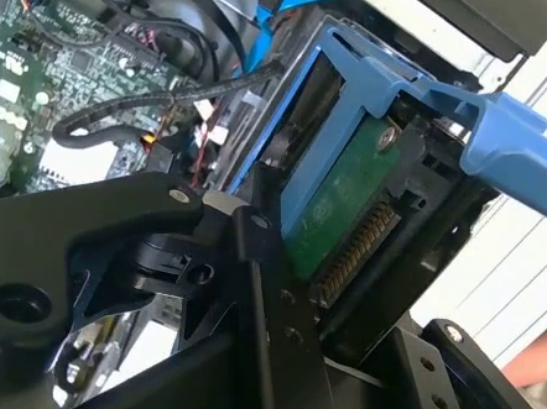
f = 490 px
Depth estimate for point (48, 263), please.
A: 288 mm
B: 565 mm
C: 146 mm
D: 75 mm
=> D
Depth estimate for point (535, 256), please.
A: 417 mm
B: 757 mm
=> A
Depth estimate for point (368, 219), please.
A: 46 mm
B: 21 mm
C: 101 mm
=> C
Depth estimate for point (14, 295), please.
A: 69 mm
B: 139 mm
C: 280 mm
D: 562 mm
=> A
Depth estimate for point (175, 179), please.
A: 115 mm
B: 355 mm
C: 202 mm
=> A
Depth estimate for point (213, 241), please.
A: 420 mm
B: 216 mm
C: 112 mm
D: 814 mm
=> C
